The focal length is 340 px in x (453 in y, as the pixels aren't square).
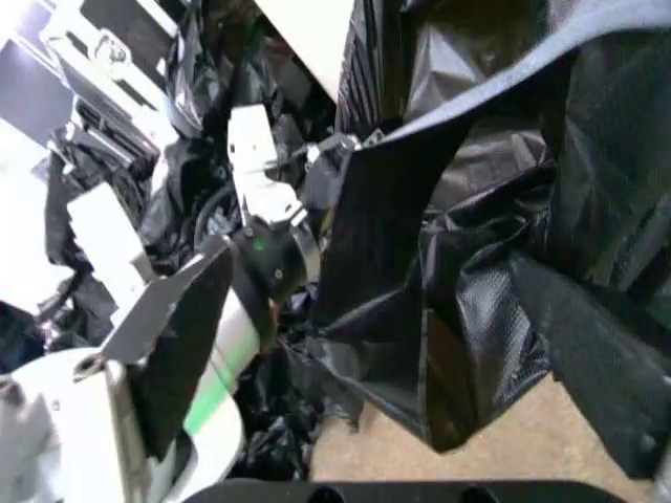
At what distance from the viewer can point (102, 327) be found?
791 mm

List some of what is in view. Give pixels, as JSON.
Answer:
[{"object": "trash bin", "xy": [383, 283]}]

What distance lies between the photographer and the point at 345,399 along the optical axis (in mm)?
624
